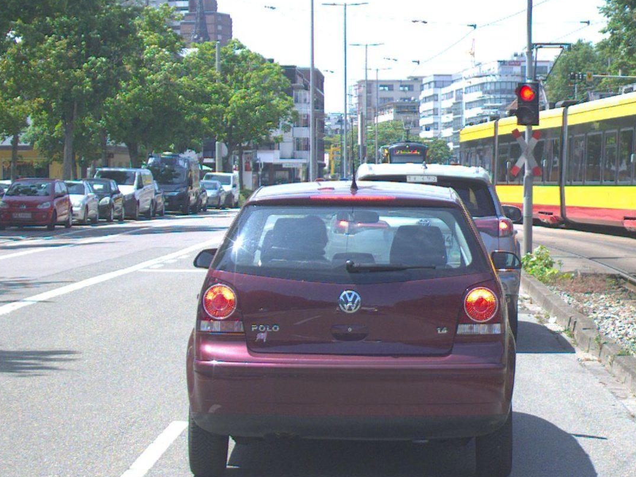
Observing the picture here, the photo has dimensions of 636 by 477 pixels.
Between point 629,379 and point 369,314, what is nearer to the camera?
point 369,314

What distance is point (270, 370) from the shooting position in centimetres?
957

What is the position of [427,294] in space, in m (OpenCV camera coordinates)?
(0.51, 0.26, 9.58)

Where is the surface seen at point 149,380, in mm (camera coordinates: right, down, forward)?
(-1224, 1031, 14964)

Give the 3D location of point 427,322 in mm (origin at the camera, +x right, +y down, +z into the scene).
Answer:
(514, 391, 9579)

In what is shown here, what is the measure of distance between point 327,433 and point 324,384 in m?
0.23

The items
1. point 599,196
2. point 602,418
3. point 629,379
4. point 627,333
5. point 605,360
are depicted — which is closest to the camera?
point 602,418

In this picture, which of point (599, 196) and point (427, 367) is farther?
point (599, 196)

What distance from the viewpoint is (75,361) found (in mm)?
16460

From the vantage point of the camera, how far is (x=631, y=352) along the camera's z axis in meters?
16.5

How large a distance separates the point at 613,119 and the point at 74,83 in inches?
935

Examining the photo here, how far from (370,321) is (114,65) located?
67466 millimetres

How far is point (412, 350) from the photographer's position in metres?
9.59

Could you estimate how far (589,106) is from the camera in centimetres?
5363

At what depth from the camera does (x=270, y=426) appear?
959cm

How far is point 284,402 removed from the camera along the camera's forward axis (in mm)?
9579

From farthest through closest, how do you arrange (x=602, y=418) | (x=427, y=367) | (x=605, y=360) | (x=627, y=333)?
(x=627, y=333)
(x=605, y=360)
(x=602, y=418)
(x=427, y=367)

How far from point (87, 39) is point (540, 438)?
192 ft

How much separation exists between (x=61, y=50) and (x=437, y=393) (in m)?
60.5

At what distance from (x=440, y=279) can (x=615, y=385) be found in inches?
233

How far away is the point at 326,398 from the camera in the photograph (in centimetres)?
958

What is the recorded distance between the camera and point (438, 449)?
9.57 m

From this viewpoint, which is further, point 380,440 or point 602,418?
point 602,418
